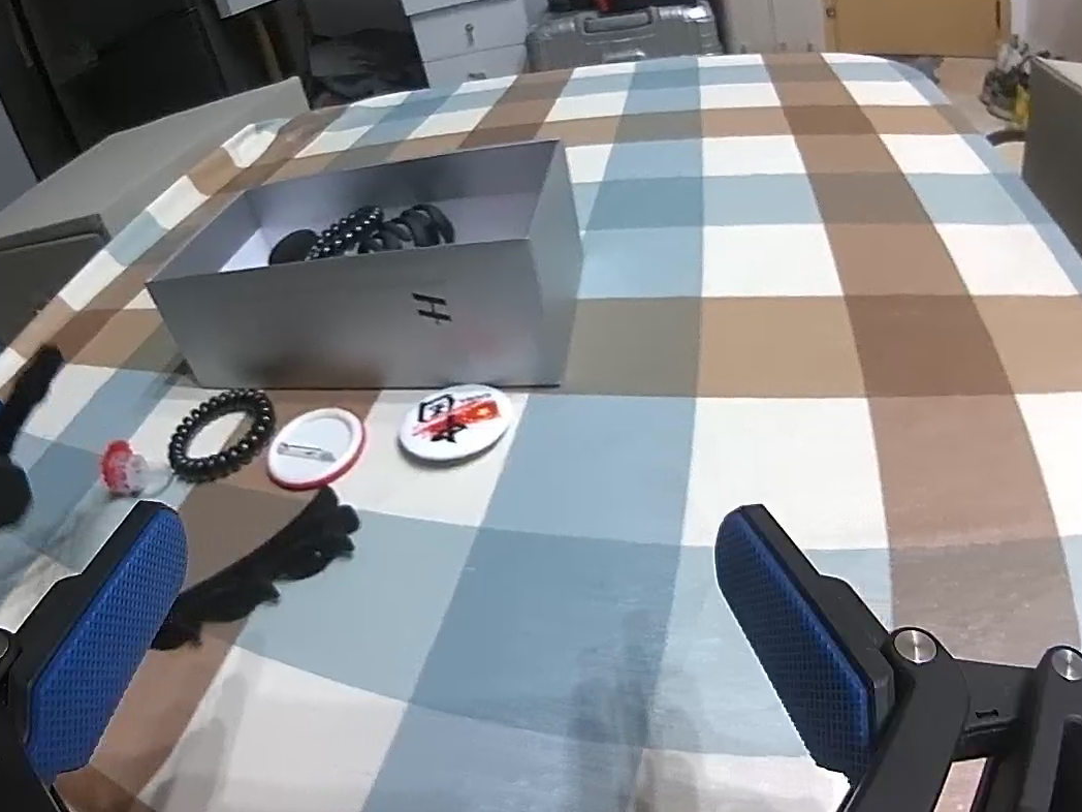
Measuring x from the photo's centre, increasing to the right, is the red-rimmed white badge @ (319,448)'s horizontal error positive or negative?
Answer:
negative
If this photo were flipped top to bottom, which half would the red-rimmed white badge @ (319,448) appear in, left or right?
Answer:
left
